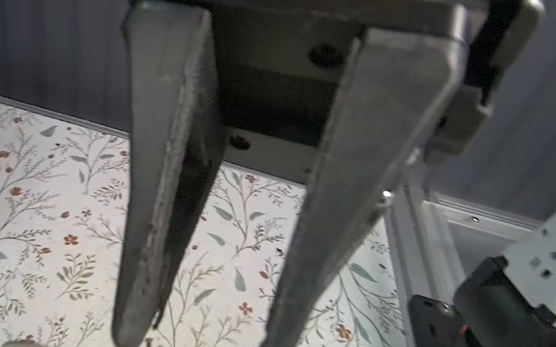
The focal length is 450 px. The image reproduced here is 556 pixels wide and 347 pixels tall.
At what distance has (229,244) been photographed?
56.6 cm

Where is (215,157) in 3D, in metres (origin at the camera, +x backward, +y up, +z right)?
(-0.146, 0.005, -0.021)

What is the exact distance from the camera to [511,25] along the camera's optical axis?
11.8 cm

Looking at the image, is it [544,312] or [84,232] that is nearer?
[544,312]

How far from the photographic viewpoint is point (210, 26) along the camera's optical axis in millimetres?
116

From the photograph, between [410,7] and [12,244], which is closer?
[410,7]

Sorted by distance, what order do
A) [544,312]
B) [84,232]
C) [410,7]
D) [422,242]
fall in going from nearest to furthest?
[410,7]
[544,312]
[84,232]
[422,242]

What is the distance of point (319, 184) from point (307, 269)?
0.054 ft

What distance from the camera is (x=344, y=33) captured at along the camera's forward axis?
0.11 meters

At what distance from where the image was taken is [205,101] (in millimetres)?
127

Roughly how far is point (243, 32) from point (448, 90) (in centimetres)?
4.6

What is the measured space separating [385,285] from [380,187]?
0.53 meters

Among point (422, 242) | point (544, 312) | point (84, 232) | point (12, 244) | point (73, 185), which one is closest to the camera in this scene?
point (544, 312)

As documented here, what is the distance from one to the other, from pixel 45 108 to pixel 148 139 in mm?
649

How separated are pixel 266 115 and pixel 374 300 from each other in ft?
1.54

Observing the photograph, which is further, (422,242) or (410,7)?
(422,242)

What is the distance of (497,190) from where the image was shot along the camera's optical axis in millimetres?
776

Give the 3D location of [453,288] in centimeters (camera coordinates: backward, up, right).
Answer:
(-63.6, -12.9, 19.6)

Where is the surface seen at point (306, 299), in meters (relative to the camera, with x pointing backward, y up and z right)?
(-0.099, -0.024, 0.005)

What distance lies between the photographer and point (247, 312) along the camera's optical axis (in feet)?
1.65

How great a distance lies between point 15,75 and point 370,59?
29.44 inches

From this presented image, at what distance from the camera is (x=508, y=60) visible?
12.6 cm

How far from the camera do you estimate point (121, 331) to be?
105mm
